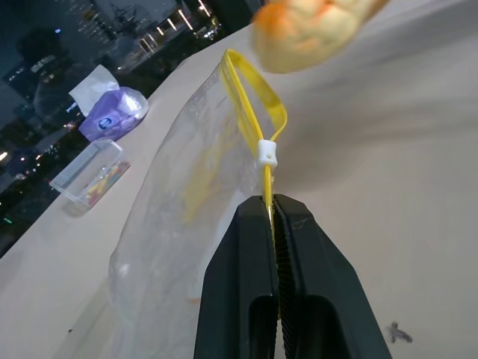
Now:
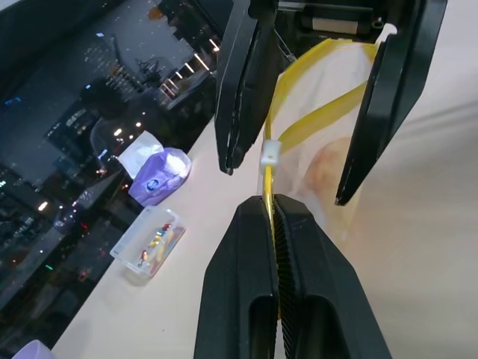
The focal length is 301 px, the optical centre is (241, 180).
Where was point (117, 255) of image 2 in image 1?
[60, 187]
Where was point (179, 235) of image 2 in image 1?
[123, 170]
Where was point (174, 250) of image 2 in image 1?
[115, 182]
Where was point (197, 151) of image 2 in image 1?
[157, 96]
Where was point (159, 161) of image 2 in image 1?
[113, 100]
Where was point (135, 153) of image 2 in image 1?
[89, 89]
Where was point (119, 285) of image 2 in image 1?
[59, 216]
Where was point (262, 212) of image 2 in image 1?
on the gripper
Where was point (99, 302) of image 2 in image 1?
[38, 234]
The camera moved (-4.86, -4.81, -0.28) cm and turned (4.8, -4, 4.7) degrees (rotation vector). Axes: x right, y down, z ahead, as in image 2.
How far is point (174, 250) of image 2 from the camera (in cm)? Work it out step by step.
Match in image 1: (115, 182)
Lens distortion: small
With the camera's turn undone = (115, 182) rotated by (-4.8, 4, -4.7) degrees = (140, 216)
Disparity in x = 140 − 174 = -34 px
Pixels from centre = 140 − 241 = -101 px
Depth = (focal length × move right − pixels from centre × move ahead) / disparity = (301 × (-4.86) − (-101) × (-0.28)) / (-34) = (-1462.86 − 28.28) / (-34) = -1491.14 / (-34) = 43.9 cm
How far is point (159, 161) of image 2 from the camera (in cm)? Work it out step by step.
Match in image 1: (113, 100)
Lens distortion: small
With the camera's turn undone = (113, 100) rotated by (-4.8, 4, -4.7) degrees = (134, 138)
Disparity in x = 134 − 159 = -25 px
Pixels from centre = 134 − 241 = -107 px
Depth = (focal length × move right − pixels from centre × move ahead) / disparity = (301 × (-4.86) − (-107) × (-0.28)) / (-25) = (-1462.86 − 29.96) / (-25) = -1492.82 / (-25) = 59.7 cm
